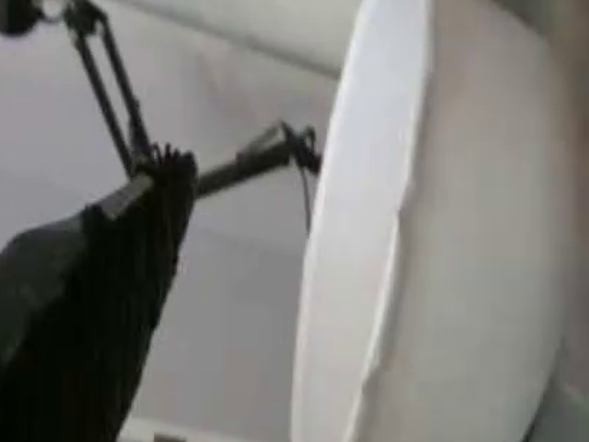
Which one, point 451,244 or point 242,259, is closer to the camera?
point 451,244

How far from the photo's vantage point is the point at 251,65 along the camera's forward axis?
1.047 m

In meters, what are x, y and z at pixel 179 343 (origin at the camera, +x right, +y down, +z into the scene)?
(-0.166, 0.136, 1.112)

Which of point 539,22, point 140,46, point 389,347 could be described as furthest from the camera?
point 140,46

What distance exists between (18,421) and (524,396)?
0.254 meters

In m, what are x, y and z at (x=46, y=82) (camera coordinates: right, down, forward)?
(-0.338, -0.147, 1.055)

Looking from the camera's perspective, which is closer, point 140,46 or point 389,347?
point 389,347

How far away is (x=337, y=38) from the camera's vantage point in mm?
1021

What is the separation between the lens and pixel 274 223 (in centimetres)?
121.5

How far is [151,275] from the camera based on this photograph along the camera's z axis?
11.9 cm

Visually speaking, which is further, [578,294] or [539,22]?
[539,22]

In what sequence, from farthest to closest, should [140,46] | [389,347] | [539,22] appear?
[140,46] → [539,22] → [389,347]

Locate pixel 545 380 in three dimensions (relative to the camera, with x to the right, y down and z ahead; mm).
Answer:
(111, 54, 300)

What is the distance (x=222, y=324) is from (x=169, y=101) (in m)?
0.270

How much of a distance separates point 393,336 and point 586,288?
89 millimetres

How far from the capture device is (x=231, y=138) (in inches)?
45.38

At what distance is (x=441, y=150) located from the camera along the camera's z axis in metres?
0.273

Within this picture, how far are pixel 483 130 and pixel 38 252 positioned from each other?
0.709ft

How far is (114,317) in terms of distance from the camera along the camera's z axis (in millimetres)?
107

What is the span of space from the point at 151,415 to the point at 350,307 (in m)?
0.658

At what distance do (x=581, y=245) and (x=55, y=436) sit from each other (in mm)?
256

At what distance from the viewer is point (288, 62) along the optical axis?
1058 millimetres

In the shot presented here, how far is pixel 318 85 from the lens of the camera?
1058mm
